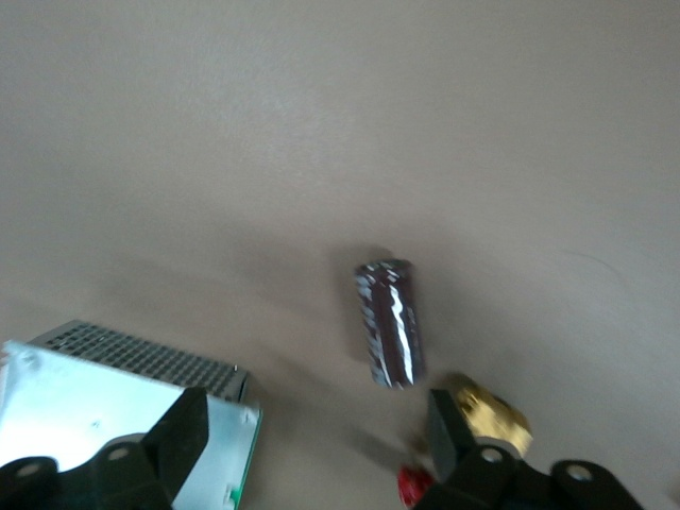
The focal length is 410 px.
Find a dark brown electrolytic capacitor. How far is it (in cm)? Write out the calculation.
Position in the image: (384, 281)
Opposite edges: (382, 261), (398, 387)
Size in the image = sqrt((398 - 382)**2 + (387 - 261)**2) = 127 px
Real size ~ 6.6 cm
Depth = focal length * real size / size in the image = 410 * 6.6 / 127 = 21.3 cm
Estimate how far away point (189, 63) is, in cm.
21.4
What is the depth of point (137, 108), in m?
0.219
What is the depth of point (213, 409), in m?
0.203
